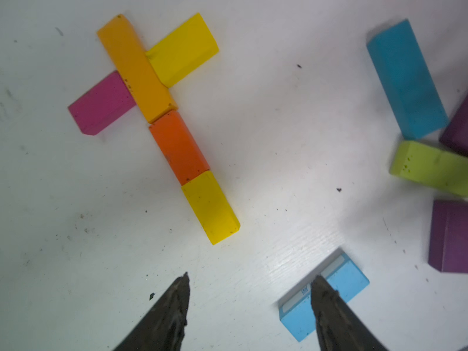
Operator: Do you know how wide the amber block at (136, 67) is, in centimetres? Reply in plain English.
Robot: It's about 2.9 cm across.
Operator: Would a 5 cm slot accommodate the yellow block at (211, 208) widthwise? True or false?
Robot: true
Operator: Edge to edge, how wide is the orange block at (179, 146), in centimetres? Reply in plain English.
Robot: I'd put it at 3.1 cm.
Operator: How long would a straight line from the orange block at (179, 146) to the teal block at (407, 79) be, in centimetres? Reply in plain English.
Robot: Close to 20.6 cm.
Operator: How far is the lime block at (434, 166) from me, looking through this camera, in centimetres? Reply in plain English.
Robot: Maybe 16.9 cm.
Operator: distance from camera to the amber block at (136, 67), in centimetres? Reply in plain English.
Robot: I'd say 18.1 cm.
Operator: From the image, estimate how long the magenta block at (101, 103) really is. Answer in centimetres. Reply in plain English.
Robot: It comes to about 5.9 cm.
